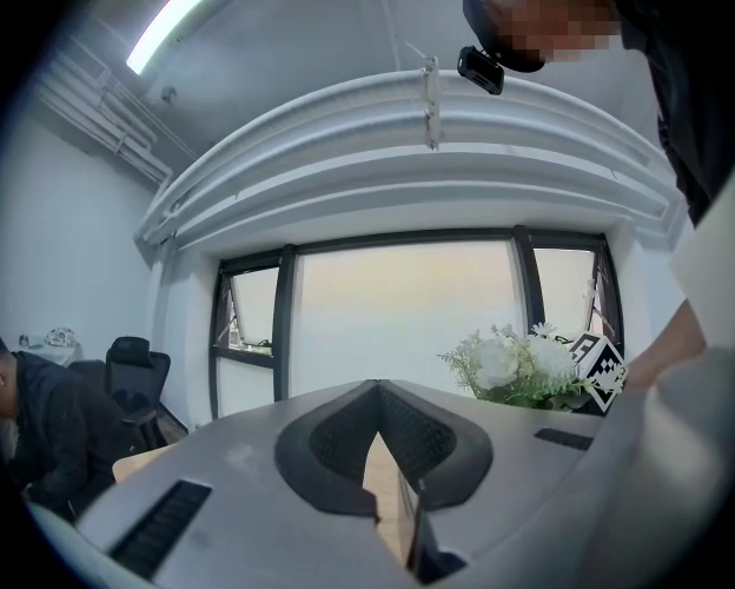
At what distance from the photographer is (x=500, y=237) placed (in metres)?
0.986

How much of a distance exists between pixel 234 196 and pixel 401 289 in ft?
4.172

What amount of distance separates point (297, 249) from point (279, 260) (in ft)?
0.552

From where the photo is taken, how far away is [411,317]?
3.507ft

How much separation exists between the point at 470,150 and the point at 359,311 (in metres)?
1.134

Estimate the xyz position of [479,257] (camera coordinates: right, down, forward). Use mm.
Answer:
(732, -244, 1032)

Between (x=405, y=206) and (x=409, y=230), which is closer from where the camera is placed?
(x=405, y=206)

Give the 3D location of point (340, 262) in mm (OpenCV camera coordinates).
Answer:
(-190, -232, 1255)

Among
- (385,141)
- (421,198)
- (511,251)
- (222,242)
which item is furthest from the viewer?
(222,242)

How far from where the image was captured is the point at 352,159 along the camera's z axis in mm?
824

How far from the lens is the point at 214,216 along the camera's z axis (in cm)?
116.5

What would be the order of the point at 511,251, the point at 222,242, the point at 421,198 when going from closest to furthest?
the point at 421,198
the point at 511,251
the point at 222,242

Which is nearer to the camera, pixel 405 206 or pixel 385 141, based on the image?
pixel 385 141

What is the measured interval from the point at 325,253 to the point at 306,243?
0.169 m

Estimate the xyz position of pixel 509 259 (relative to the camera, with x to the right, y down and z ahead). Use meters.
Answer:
(0.938, -0.233, 0.979)

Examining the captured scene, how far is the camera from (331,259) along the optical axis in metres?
1.278

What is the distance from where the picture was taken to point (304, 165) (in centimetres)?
79.6

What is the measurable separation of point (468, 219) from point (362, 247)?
71.2cm

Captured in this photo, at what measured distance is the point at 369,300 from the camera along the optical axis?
115.2 cm

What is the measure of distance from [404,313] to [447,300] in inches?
10.82

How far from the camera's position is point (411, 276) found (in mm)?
1117

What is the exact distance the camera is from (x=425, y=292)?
107.7cm

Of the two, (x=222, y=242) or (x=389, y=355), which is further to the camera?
(x=222, y=242)
